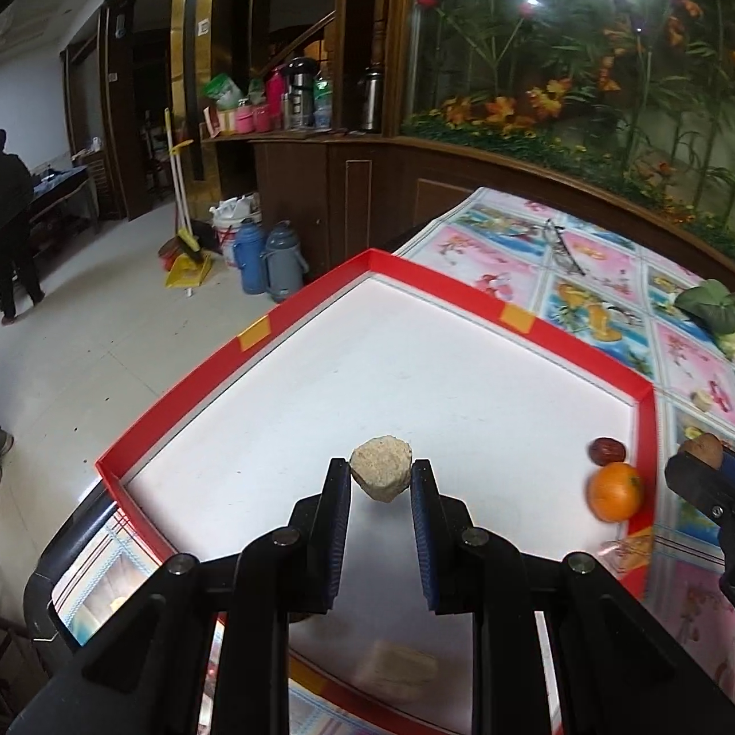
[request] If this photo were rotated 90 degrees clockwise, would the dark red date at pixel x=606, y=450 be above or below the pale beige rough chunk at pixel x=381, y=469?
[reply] below
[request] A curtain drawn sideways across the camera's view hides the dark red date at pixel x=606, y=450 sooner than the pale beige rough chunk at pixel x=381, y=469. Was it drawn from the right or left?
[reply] right
